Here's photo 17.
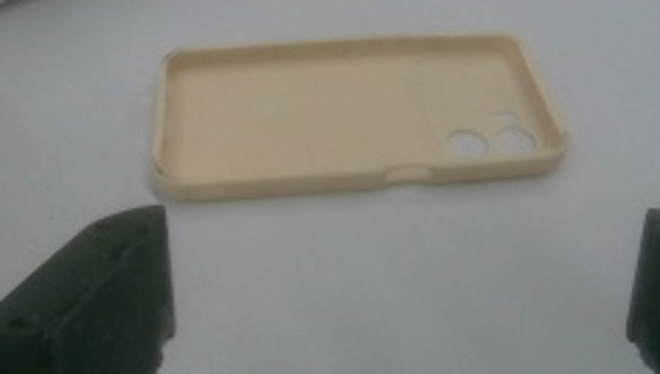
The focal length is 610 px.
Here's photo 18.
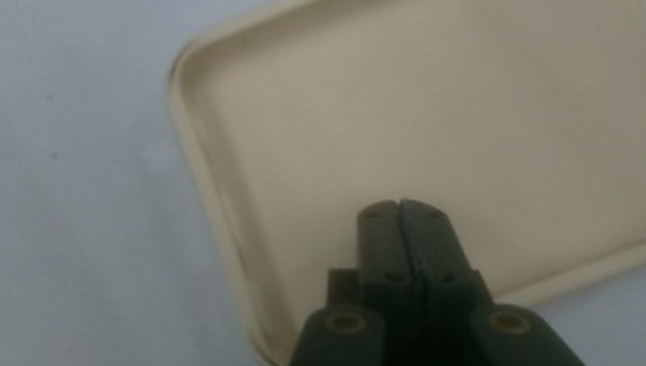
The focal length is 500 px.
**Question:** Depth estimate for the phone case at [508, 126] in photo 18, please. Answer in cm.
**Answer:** 11.5 centimeters

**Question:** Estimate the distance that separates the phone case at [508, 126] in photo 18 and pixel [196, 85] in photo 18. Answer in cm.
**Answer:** 7.6 centimeters

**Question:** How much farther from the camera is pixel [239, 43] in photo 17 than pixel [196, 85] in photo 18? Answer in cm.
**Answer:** 15.8 centimeters

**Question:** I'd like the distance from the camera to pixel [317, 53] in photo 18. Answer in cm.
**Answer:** 12.2 centimeters

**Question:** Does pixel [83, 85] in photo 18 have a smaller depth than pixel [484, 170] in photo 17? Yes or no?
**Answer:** yes

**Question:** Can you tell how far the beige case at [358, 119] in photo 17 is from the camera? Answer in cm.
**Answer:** 26.4 centimeters

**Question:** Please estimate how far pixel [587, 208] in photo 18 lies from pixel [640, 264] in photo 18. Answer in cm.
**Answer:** 1.7 centimeters

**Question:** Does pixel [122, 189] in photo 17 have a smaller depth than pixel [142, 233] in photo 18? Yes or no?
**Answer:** no

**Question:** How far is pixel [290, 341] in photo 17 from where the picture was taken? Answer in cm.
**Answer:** 20.2 centimeters

